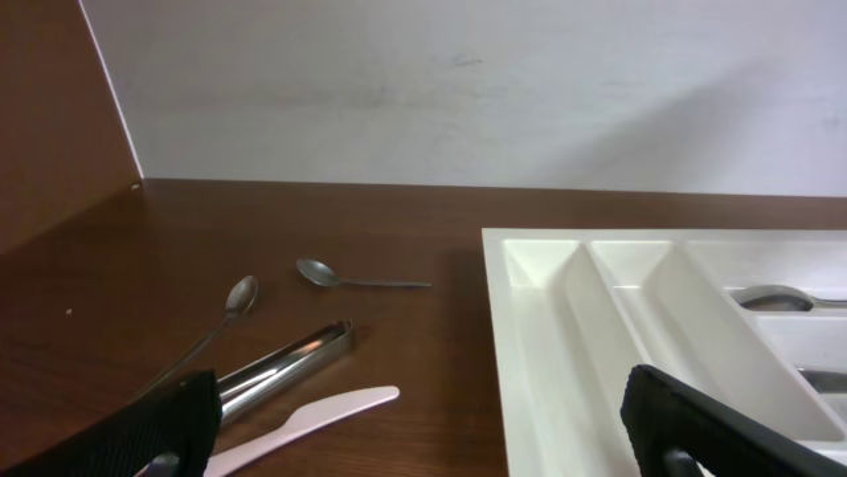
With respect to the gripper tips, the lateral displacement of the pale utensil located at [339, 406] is 2 in to the left.
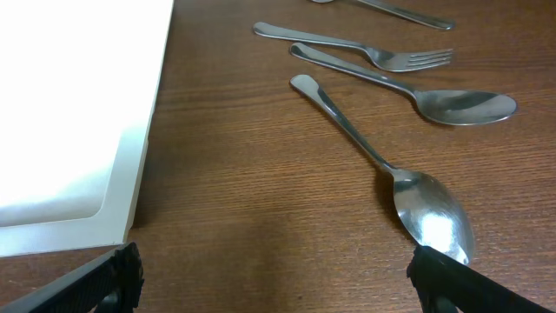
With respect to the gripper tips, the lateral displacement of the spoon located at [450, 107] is 5 in to the right.
